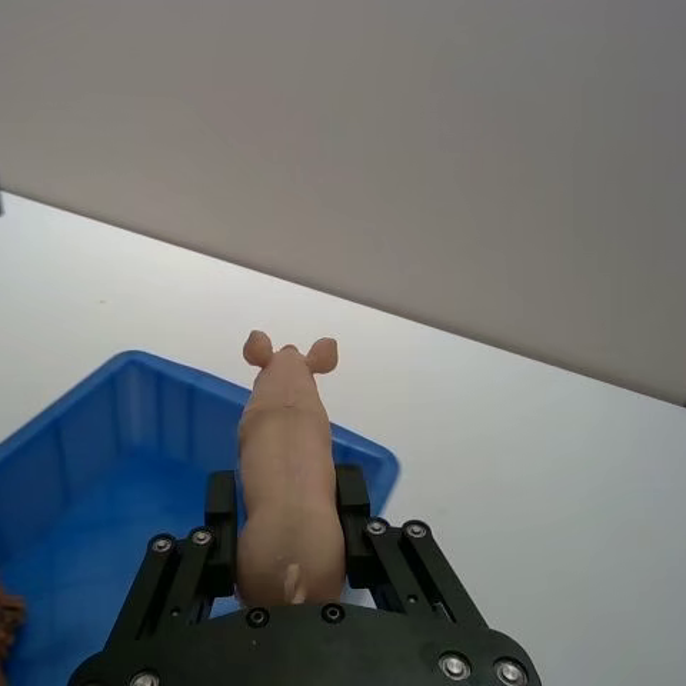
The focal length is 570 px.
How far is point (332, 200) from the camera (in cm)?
53.3
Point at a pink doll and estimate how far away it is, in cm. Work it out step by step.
Pixel: (285, 430)
Edge pixels: (240, 468), (332, 468)
Apparent size = 332 − 240 = 92 px
Physical size ≈ 2.6 cm
Depth = focal length × physical size / apparent size = 570 × 2.6 / 92 = 16.1 cm
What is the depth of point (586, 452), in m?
0.413
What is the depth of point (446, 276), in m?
0.518
